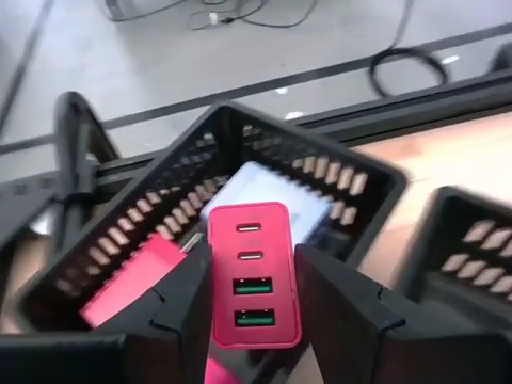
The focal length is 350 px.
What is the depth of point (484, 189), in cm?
19.8
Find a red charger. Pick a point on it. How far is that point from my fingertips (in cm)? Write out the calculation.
Where the fingertips would meet: pixel (252, 255), depth ≈ 11.0 cm
Red charger: pixel (251, 274), depth ≈ 10.0 cm
Ahead = object depth − fingertip depth = 10.0 − 11.0 = -1.0 cm
Right of the fingertips ≈ -0.1 cm
Down from the fingertips ≈ 0.4 cm
Distance = √(ahead² + right² + down²) = √((-1.0)² + (-0.1)² + 0.4²) = 1.1 cm
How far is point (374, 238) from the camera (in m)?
0.14
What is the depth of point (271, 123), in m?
0.18
